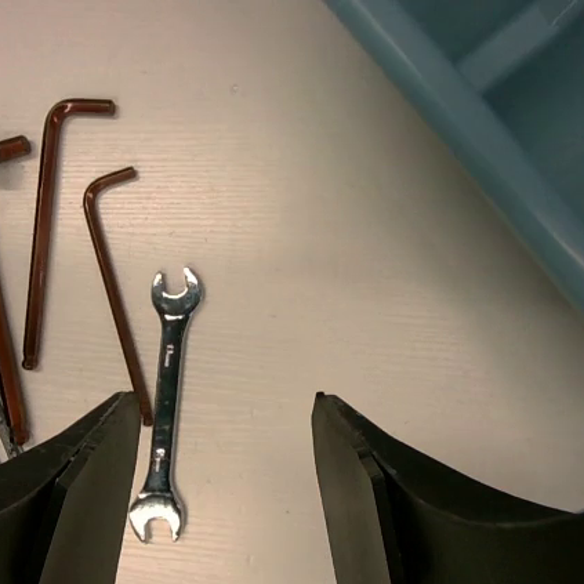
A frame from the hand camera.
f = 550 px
(1) Suppose the image is cut in two down the middle and only the right piece is saved. Is the hex key at pixel column 72, row 106 in the saved piece?
Solution: No
(2) To get farther from the hex key at pixel column 72, row 106, which way should the gripper slide sideways in the camera's view, right or left?
Solution: Right
